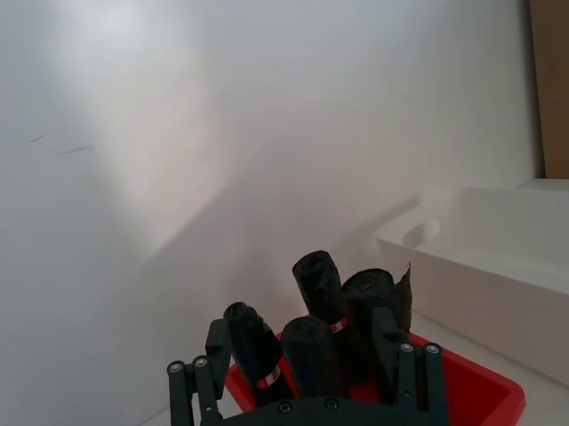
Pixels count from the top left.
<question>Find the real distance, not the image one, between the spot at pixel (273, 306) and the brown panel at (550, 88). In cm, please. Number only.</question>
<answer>68.2</answer>
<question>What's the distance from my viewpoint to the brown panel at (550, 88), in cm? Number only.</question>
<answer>68.5</answer>
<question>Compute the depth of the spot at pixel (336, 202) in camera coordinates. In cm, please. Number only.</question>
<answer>55.6</answer>
